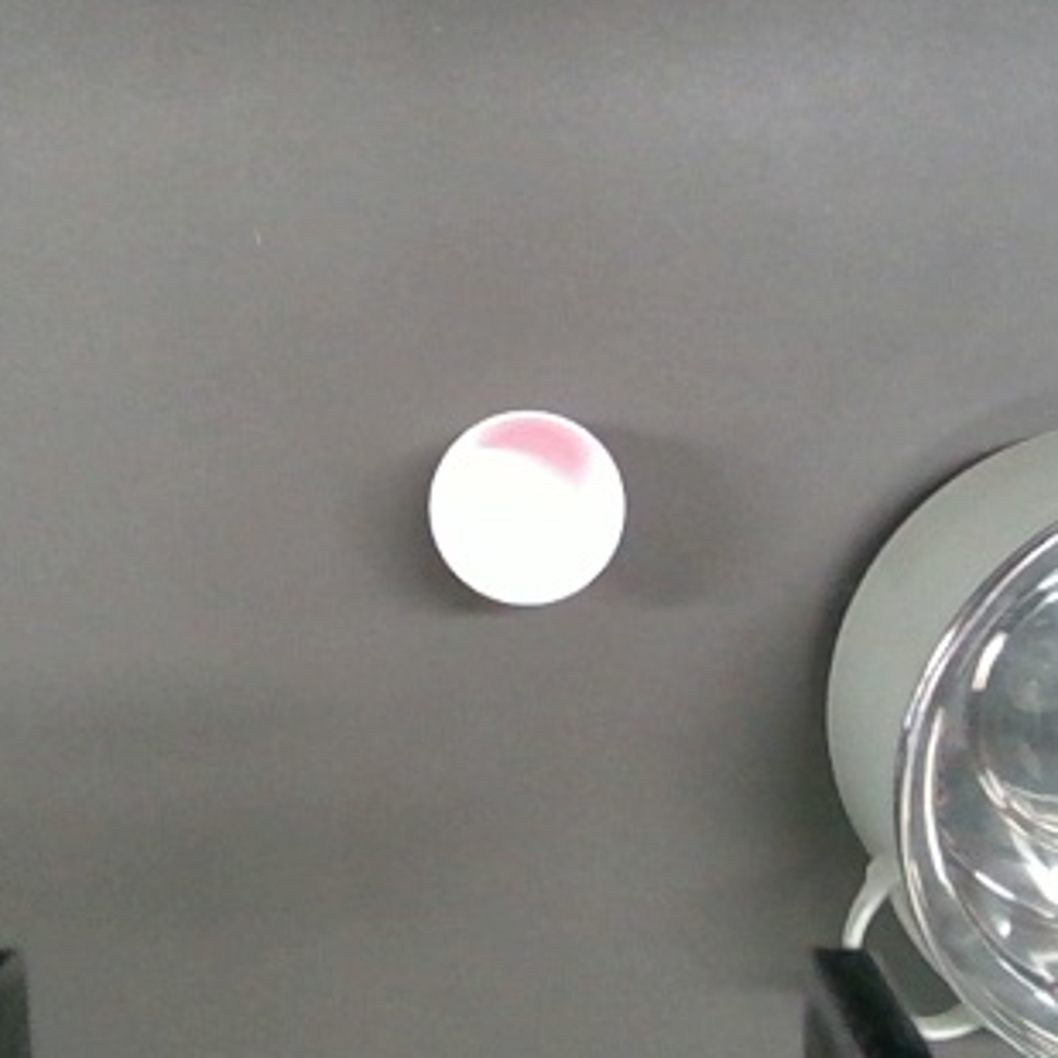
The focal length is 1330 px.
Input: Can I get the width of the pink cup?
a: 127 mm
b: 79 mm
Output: b
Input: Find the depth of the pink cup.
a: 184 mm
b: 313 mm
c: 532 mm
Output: c
